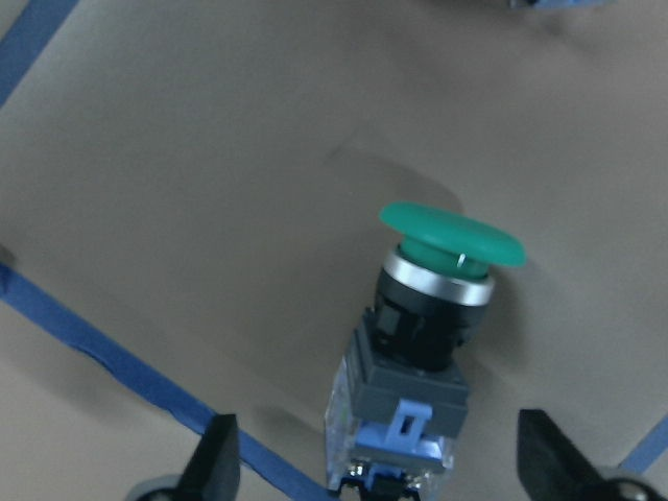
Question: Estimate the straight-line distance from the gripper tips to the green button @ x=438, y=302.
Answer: About 2.5 inches.

